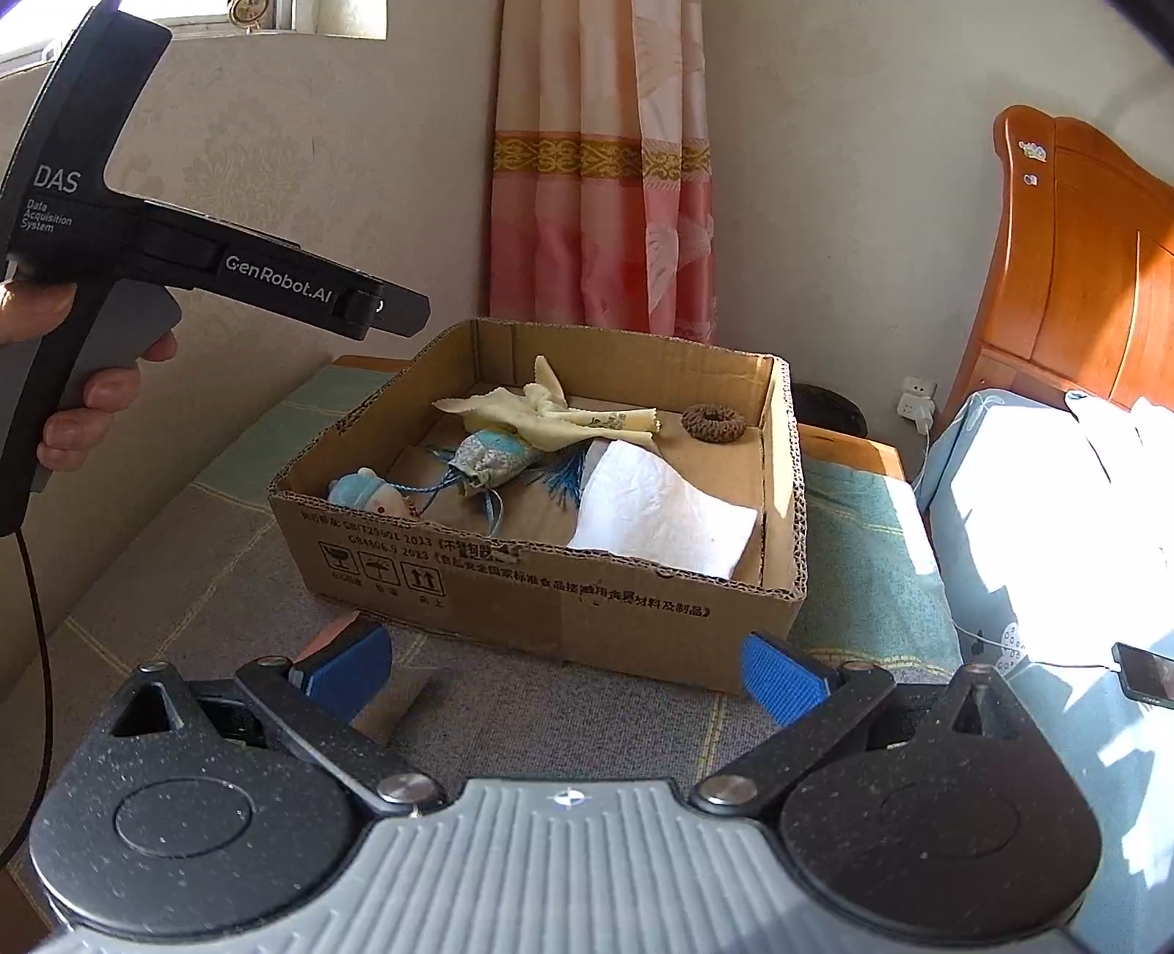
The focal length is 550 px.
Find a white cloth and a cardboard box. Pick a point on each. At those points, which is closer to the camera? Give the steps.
White cloth: pixel (637, 508), depth ≈ 29.2 cm
Cardboard box: pixel (519, 591), depth ≈ 22.9 cm
Comparison: 22.9 < 29.2
Answer: cardboard box
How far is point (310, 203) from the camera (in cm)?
42.8
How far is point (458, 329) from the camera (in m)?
0.404
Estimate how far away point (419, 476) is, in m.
0.342
